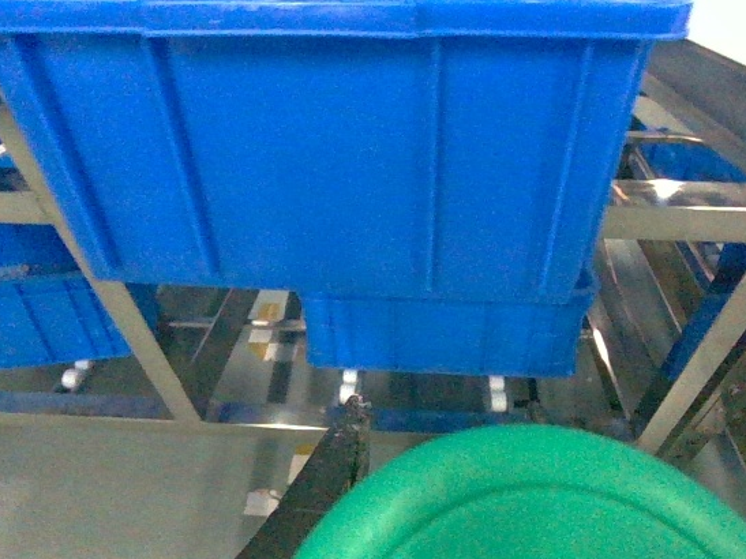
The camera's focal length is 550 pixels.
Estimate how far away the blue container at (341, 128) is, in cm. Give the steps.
Physical size: about 30.6 cm
Edges: (23, 128), (625, 128)
Apparent size = 625 - 23 = 602 px
Distance from the camera = focal length * physical size / apparent size = 550 * 30.6 / 602 = 28.0 cm
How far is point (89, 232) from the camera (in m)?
0.321
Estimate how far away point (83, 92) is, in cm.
27.3
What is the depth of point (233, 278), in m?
0.345
